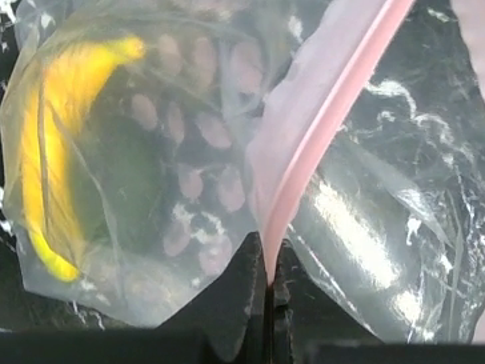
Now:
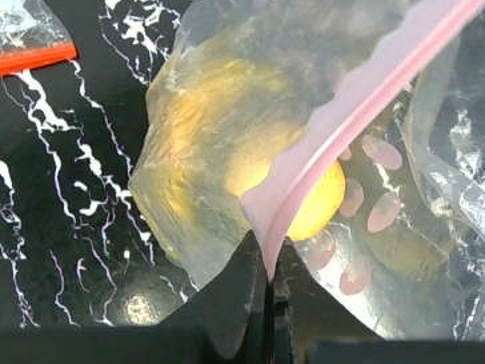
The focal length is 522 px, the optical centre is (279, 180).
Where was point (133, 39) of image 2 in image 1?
out of view
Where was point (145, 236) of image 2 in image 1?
[7, 225]
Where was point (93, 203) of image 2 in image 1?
out of view
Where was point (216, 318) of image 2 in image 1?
on the gripper
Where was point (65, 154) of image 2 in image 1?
out of view
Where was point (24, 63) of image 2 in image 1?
out of view
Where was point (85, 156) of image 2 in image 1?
out of view
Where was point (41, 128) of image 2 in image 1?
out of view
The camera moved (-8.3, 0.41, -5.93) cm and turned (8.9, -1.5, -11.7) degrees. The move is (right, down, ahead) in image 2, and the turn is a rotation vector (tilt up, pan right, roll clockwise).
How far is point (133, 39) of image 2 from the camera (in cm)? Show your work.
Match in image 1: out of view, so can't triangulate
Depth ≈ 43.9 cm
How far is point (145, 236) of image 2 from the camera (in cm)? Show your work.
Match in image 1: (7, 225)
Lens distortion: small
Corrected for the turn = (7, 225) rotated by (-8.9, 1.5, 11.7) degrees = (8, 251)
Disparity in x = 8 - 145 = -137 px
Pixels from centre = 8 - 279 = -271 px
Depth = (focal length × move right - pixels from centre × move ahead) / disparity = (522 × (-8.3) - (-271) × (-5.93)) / (-137) = (-4332.6 - 1607.03) / (-137) = -5939.63 / (-137) = 43.4 cm
